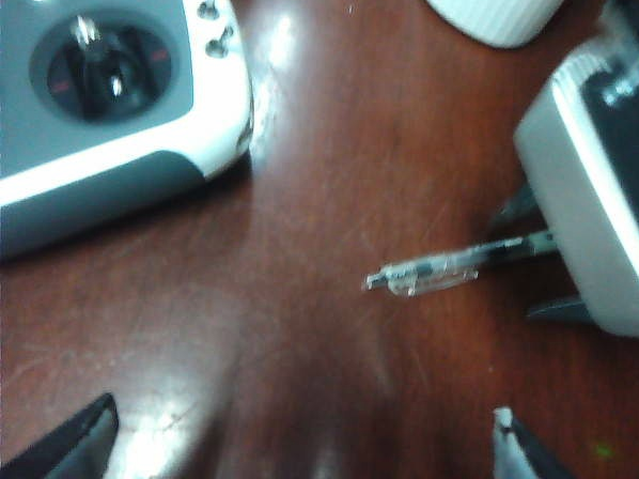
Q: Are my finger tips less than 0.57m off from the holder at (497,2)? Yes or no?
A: Yes
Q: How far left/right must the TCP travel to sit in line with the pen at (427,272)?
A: Right by 4.6cm
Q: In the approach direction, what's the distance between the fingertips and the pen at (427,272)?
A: Roughly 13.2cm
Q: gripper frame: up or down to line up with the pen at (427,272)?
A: Down
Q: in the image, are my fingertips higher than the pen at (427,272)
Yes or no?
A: No
